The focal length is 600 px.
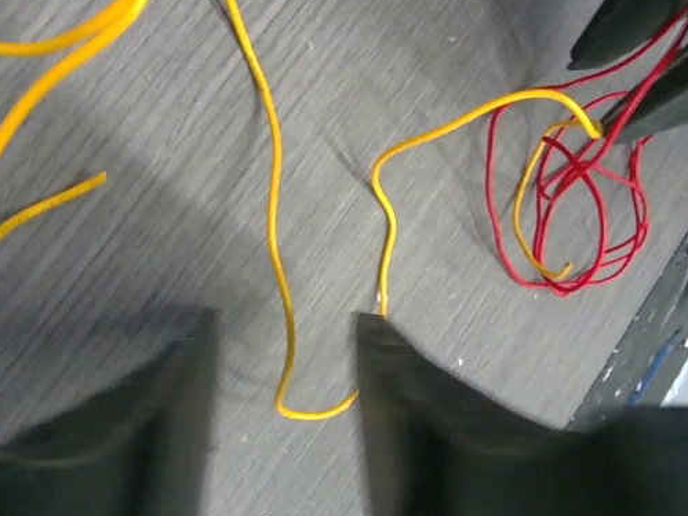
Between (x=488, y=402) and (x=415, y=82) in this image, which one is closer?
(x=488, y=402)

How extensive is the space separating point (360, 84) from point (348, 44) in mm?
12

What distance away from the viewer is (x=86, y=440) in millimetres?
67

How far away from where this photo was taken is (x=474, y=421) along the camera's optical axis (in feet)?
0.255

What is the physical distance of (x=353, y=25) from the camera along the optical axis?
153mm

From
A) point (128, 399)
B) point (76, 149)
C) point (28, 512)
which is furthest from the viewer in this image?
point (76, 149)

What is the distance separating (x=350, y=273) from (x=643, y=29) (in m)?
0.114

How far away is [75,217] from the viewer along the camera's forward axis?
0.398 ft

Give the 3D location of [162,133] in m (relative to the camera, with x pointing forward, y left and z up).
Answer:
(0.128, 0.040, 0.027)

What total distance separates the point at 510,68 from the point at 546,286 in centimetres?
10.1

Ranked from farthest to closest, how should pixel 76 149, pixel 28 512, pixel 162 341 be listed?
pixel 162 341
pixel 76 149
pixel 28 512

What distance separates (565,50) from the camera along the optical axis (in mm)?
219

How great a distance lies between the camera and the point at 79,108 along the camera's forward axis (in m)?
0.115

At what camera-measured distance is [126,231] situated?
0.130 m

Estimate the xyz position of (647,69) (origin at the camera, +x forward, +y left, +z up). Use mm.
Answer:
(259, -129, 80)

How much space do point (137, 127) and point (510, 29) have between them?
0.130 meters

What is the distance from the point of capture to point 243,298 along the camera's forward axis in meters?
0.158

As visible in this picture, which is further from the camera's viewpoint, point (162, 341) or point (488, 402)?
point (162, 341)

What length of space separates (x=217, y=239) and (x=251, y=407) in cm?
5.5

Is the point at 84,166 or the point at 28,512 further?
the point at 84,166

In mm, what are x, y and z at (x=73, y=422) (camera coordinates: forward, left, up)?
(76, 35, -22)

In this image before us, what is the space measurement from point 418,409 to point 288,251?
0.284 ft

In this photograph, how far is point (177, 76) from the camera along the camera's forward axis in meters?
0.126
